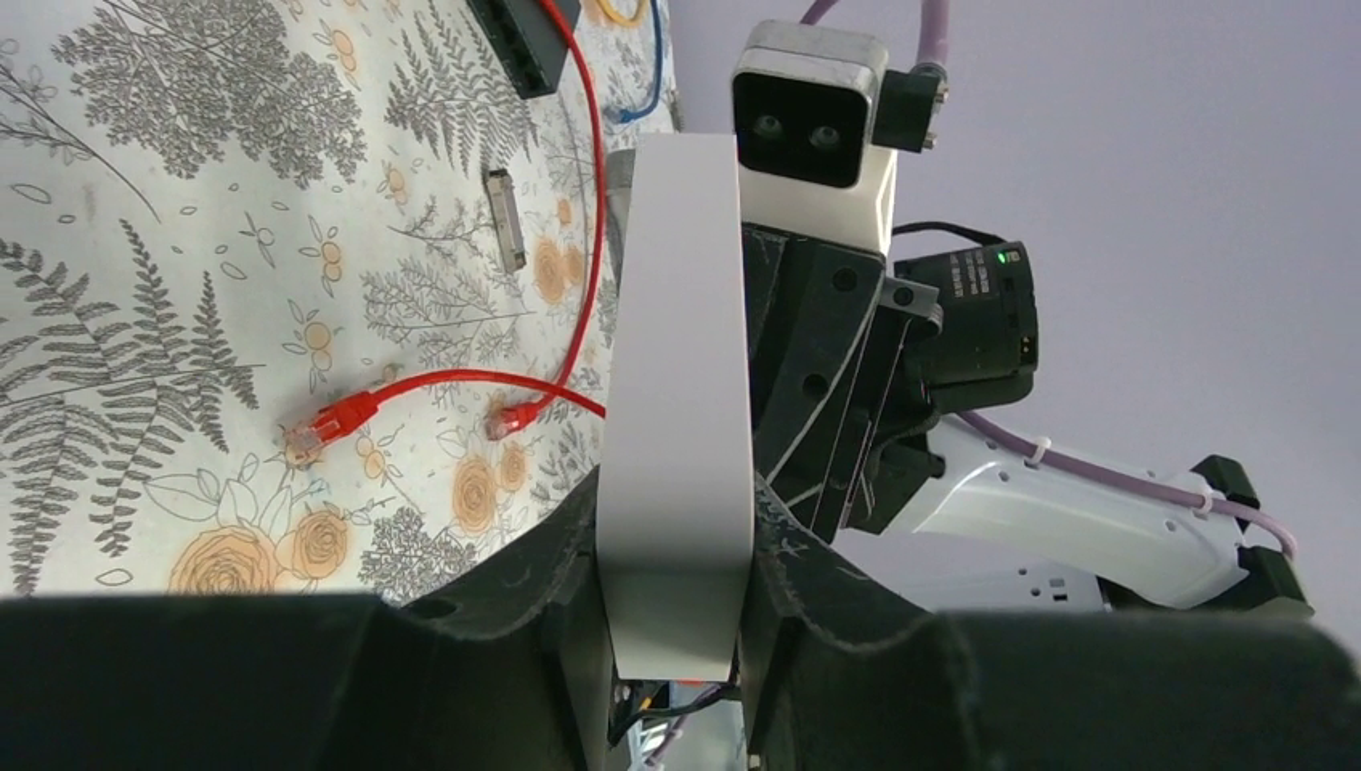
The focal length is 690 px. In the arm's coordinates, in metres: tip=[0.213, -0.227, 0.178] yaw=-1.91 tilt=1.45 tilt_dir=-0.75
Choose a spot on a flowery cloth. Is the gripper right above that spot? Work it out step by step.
Flowery cloth: at (252, 269)
Where the gripper would land: (112, 503)
Error right in the picture ~ 0.029 m
Error up in the picture ~ 0.088 m
Picture right, in the arm's axes = (cos(yaw), sin(yaw)) = (cos(-1.91), sin(-1.91)) = (-0.333, -0.943)
Picture up, in the arm's axes = (-sin(yaw), cos(yaw)) = (0.943, -0.333)
Move = error right * picture right + error up * picture up = 0.029 * (-0.333, -0.943) + 0.088 * (0.943, -0.333) = (0.073, -0.057) m
New position = tip + move = (0.213, -0.227) + (0.073, -0.057) = (0.286, -0.284) m
Length of the move = sqrt(0.073**2 + (-0.057)**2) = 0.093 m
Lined up (within 0.02 m)? 0.093 >= 0.02, so no
